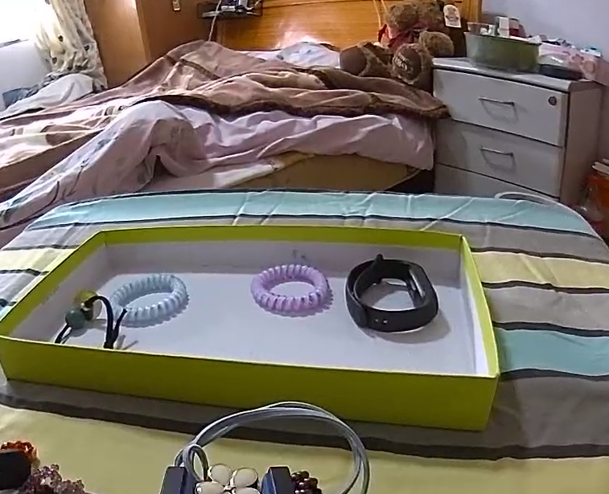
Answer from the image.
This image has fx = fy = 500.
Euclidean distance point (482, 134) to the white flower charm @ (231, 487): 1.32 m
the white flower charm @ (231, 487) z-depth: 0.12 m
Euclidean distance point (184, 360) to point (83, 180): 0.64 m
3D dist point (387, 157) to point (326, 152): 0.19 m
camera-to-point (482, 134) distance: 1.28 m
